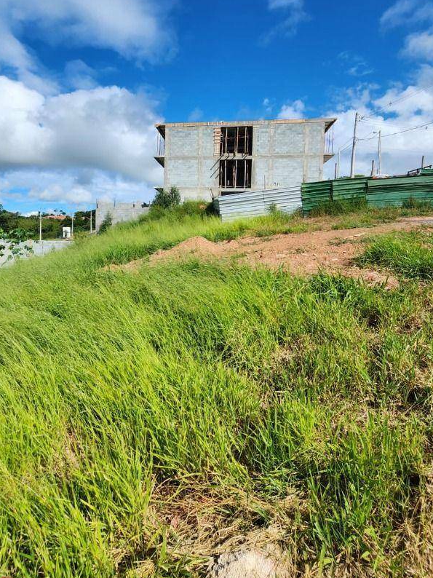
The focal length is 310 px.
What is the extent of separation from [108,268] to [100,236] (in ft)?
26.6

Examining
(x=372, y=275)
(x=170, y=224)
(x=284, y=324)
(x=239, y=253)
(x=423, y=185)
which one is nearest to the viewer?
(x=284, y=324)

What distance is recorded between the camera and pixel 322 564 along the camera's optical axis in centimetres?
119

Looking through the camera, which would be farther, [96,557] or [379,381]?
[379,381]

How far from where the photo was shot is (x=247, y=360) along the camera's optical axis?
7.02ft

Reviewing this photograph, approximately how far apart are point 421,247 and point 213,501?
3.67 metres

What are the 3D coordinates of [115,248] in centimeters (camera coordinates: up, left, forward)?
(111, 272, 788)

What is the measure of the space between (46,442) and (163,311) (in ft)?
4.99

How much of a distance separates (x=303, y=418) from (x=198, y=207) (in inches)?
620

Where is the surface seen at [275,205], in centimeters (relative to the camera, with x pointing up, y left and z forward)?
(337, -227, 1213)

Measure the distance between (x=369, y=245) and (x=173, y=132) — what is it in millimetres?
25205

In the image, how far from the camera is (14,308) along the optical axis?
136 inches

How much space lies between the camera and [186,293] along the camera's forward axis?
3157 mm

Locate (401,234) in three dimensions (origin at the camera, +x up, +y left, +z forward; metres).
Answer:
(0.84, -2.68, 4.74)

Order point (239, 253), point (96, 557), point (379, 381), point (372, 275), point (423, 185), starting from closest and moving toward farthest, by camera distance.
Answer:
point (96, 557), point (379, 381), point (372, 275), point (239, 253), point (423, 185)

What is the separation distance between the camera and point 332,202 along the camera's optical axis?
11.2m

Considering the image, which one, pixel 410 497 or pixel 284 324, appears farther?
pixel 284 324

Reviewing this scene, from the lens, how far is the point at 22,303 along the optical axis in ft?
12.2

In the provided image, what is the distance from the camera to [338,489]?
1.38 meters

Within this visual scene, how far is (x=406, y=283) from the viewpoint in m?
2.99

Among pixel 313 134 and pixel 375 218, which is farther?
pixel 313 134

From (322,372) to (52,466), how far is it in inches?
59.6

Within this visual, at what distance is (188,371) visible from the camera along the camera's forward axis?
6.38 ft
